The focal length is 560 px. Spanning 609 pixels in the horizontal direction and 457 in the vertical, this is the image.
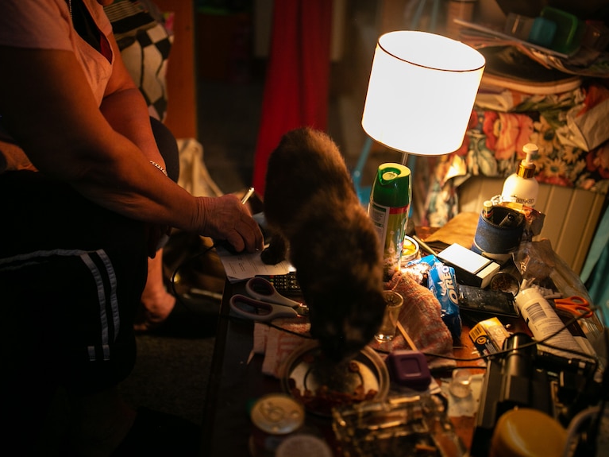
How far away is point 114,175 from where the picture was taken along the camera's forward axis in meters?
1.07

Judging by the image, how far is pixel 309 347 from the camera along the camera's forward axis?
3.18ft

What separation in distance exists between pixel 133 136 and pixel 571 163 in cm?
133

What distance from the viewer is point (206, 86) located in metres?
3.63

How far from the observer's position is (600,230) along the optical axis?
1.78m

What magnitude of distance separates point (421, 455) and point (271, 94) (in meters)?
1.81

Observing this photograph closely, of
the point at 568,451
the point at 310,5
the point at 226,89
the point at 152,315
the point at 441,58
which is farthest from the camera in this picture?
the point at 226,89

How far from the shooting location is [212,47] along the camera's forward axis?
361 cm

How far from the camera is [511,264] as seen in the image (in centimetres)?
130

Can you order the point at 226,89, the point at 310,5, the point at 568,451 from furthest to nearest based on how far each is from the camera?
the point at 226,89
the point at 310,5
the point at 568,451

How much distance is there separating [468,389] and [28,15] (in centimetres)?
97

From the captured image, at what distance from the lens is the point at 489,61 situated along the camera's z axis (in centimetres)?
181

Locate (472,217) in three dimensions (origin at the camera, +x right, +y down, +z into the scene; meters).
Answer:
(0.47, -0.03, 1.53)

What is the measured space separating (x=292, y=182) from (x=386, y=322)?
1.16ft

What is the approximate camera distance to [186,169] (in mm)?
2288

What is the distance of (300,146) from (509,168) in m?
0.87

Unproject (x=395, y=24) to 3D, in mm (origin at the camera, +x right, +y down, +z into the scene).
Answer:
(416, -929, 2522)

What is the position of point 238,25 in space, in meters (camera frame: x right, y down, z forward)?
(-0.42, -1.28, 3.52)

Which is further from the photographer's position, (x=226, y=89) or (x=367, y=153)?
(x=226, y=89)

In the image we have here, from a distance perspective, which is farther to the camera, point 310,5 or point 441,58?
point 310,5

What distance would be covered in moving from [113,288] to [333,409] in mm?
509

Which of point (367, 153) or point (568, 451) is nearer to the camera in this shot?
point (568, 451)

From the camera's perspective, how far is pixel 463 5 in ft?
6.19
